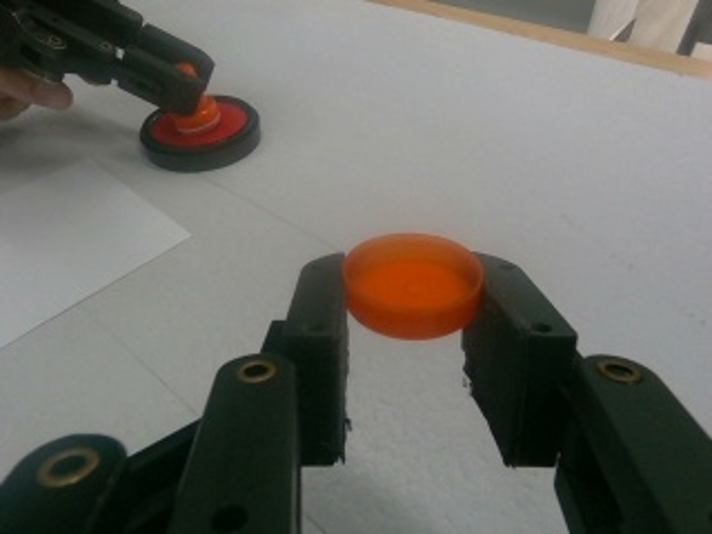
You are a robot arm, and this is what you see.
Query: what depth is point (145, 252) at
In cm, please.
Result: Roughly 22.3 centimeters.
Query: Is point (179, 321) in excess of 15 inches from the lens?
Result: No.
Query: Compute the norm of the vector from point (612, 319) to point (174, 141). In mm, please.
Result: Roughly 236 millimeters.
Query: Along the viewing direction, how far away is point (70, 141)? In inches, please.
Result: Roughly 11.7 inches.
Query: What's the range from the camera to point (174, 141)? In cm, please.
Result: Roughly 27.1 centimeters.
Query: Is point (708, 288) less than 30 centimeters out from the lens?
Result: Yes.
